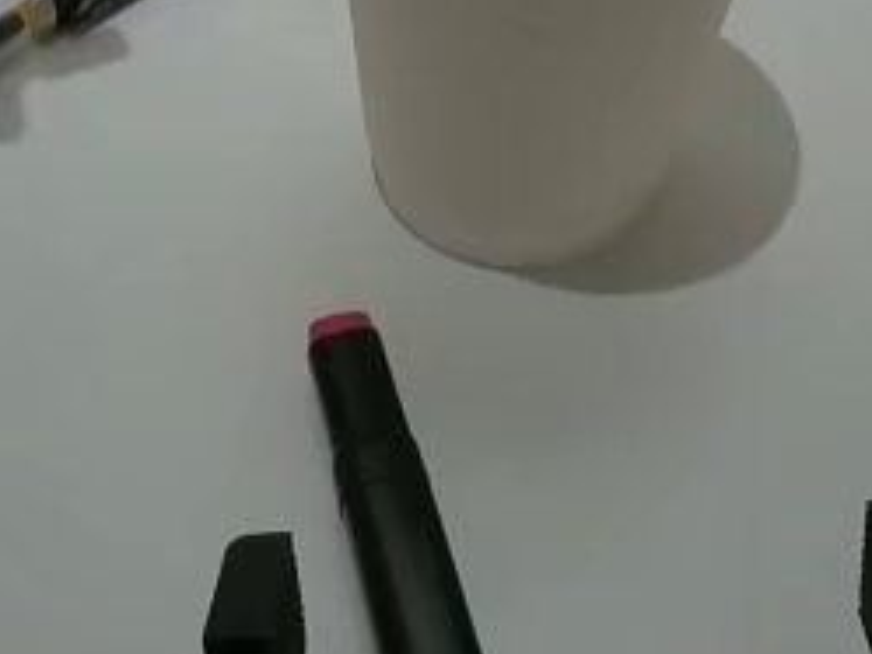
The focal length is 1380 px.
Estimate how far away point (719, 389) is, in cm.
26.9
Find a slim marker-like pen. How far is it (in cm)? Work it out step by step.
Location: (393, 564)
Edge pixels: (366, 603), (456, 577)
Size in pixels = √((456 - 366)² + (603 - 577)²) = 94 px
True size ≈ 1.5 cm
Depth = focal length · true size / size in pixels = 1380 · 1.5 / 94 = 22.0 cm
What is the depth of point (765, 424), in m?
0.26
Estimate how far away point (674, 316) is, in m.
0.28
